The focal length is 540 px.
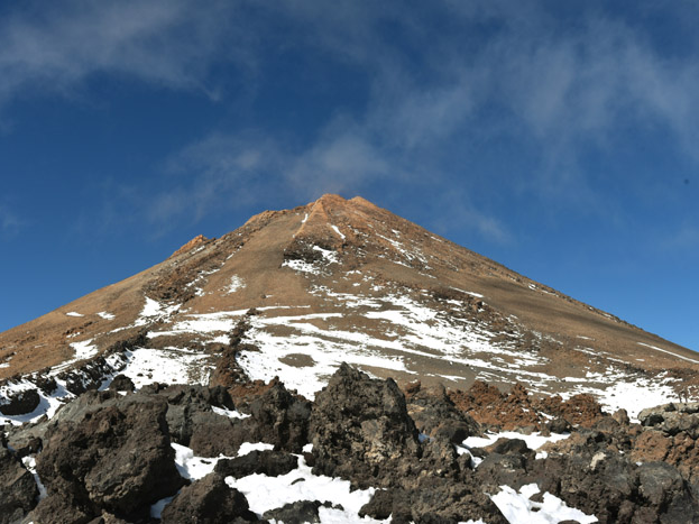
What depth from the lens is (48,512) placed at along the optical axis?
9.98 metres

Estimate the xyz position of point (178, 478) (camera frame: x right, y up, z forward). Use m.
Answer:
(-3.35, -4.27, 10.62)

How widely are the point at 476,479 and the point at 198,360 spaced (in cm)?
3249

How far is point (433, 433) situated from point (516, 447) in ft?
8.59

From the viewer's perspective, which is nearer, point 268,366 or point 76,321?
point 268,366

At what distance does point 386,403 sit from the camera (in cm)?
1289

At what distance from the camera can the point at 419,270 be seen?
250 feet

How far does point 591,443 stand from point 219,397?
38.6 feet

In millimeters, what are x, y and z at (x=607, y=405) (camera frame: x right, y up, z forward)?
(17548, -9781, 36354)

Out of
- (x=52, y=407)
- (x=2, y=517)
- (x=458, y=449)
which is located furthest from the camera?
(x=52, y=407)

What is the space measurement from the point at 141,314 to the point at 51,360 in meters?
16.1

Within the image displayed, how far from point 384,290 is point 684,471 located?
52242 millimetres

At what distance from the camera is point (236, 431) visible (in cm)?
1373

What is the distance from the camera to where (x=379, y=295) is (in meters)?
64.3

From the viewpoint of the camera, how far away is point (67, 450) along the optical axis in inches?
389

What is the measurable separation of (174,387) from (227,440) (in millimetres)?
4869

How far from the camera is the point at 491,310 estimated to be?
64363 mm

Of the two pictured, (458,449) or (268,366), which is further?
(268,366)

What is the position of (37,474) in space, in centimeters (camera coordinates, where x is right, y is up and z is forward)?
(-619, -422, 1076)

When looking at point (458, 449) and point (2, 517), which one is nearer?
point (2, 517)

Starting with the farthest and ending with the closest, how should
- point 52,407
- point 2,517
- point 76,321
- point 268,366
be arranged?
point 76,321, point 268,366, point 52,407, point 2,517

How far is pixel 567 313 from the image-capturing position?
7116cm

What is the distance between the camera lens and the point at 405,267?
250 ft
